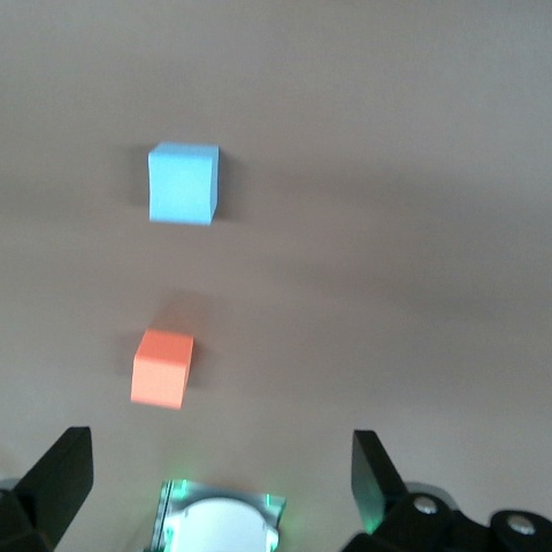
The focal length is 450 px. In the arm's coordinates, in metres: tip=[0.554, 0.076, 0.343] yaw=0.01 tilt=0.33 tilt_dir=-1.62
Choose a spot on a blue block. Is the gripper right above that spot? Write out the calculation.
Blue block: at (182, 169)
Going straight down, the gripper lands at: (248, 195)
Gap right in the image ~ -0.059 m
Gap up in the image ~ 0.040 m
Image right, in the arm's axes = (cos(yaw), sin(yaw)) = (cos(0.01), sin(0.01)) = (1.000, 0.010)
Image up, in the arm's axes = (-sin(yaw), cos(yaw)) = (-0.010, 1.000)
Move = gap right * image right + gap up * image up = -0.059 * (1.000, 0.010) + 0.040 * (-0.010, 1.000) = (-0.059, 0.039) m
Target = tip + move = (0.554, 0.076) + (-0.059, 0.039) = (0.495, 0.115) m
Length of the move = sqrt((-0.059)**2 + 0.039**2) = 0.071 m
Lined up (within 0.02 m)? 0.071 >= 0.02, so no
